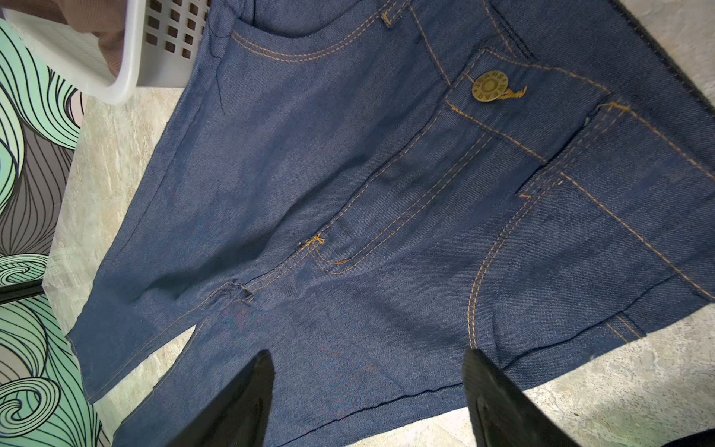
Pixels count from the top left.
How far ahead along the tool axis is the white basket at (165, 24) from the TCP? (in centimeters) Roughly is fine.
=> About 17 cm along the axis.
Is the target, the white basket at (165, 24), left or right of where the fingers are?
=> Hmm, left.
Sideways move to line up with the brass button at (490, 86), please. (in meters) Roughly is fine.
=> 0.08 m to the right, roughly.
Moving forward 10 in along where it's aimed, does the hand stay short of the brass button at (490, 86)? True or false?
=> False
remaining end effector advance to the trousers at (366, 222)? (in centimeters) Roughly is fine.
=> 12 cm forward.
